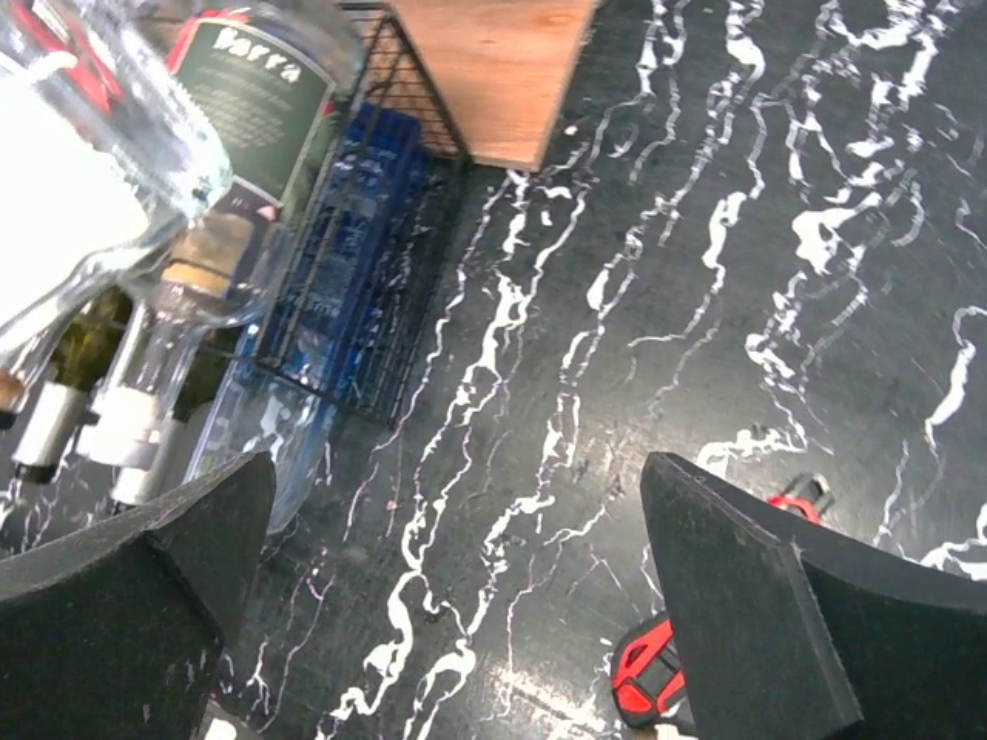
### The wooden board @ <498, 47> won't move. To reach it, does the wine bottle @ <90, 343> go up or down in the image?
up

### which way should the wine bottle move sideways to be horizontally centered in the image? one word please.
right

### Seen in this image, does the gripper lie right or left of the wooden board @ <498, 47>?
left

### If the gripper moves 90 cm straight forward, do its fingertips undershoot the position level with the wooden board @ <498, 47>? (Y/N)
N

